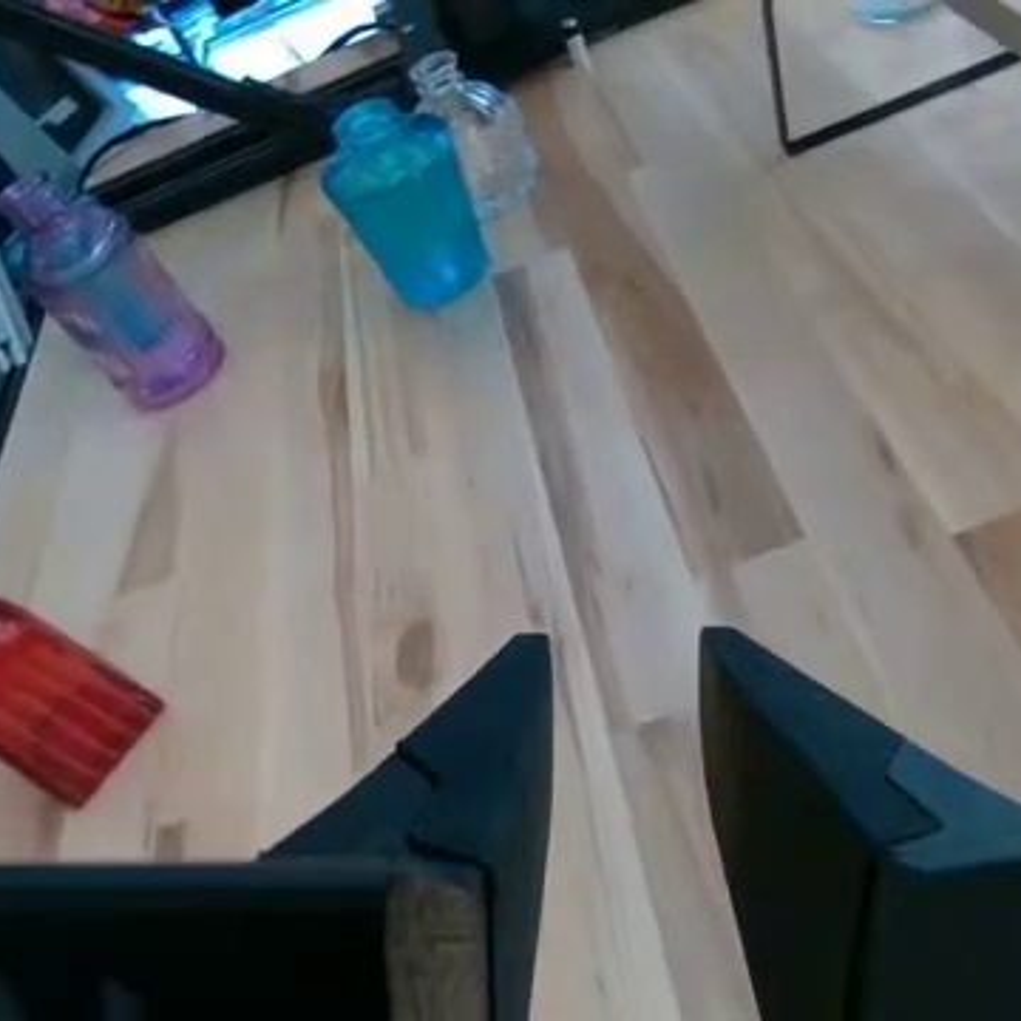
Does the purple vase at (97, 279) stretch wider than 3.2 cm? Return JSON. Answer: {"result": true}
gripper aperture needed for the blue vase at (392, 180) in centimeters? No need to be exact. Return JSON. Answer: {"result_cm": 6}
Tell me the actual length of the blue vase at (392, 180). Measure in centimeters. No need to be exact. Return JSON. Answer: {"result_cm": 11}
